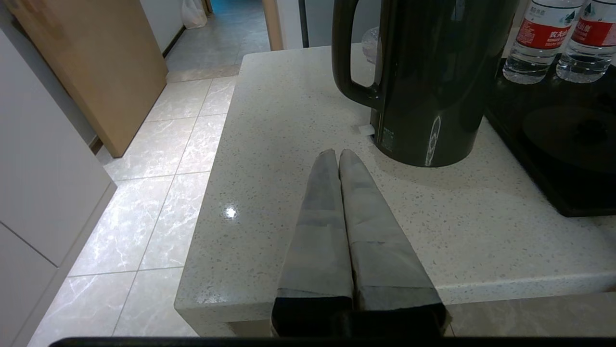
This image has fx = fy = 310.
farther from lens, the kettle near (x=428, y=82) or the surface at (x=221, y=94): surface at (x=221, y=94)
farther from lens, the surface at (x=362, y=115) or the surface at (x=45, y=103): surface at (x=45, y=103)
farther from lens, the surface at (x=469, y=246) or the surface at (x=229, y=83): surface at (x=229, y=83)
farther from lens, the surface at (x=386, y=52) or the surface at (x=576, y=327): surface at (x=576, y=327)
